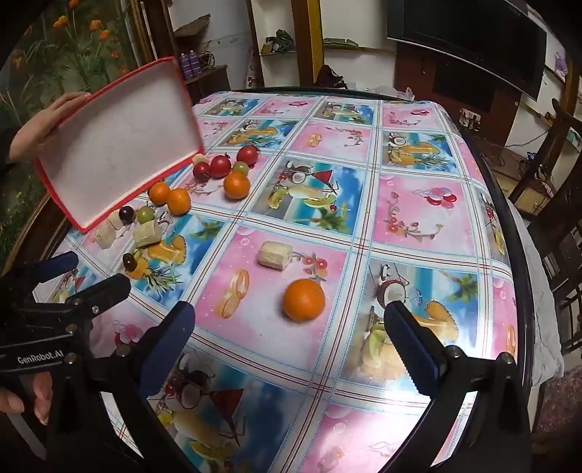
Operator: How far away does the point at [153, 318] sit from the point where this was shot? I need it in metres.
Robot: 0.191 m.
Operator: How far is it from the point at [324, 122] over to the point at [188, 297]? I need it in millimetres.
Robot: 383 mm.
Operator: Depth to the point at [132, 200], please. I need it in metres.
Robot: 0.315 m.
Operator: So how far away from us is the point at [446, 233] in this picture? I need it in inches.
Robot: 8.0 in.
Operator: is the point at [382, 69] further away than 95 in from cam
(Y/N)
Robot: N.
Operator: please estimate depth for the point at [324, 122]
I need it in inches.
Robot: 15.4 in.
